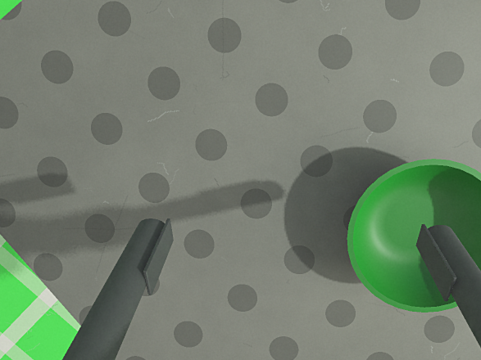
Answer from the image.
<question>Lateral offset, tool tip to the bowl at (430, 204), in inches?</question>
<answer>right by 3.2 in</answer>
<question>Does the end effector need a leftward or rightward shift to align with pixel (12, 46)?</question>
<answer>left</answer>
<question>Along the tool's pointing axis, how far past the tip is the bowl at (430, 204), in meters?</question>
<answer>0.049 m</answer>
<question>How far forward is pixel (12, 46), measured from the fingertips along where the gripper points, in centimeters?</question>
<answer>8.8 cm</answer>
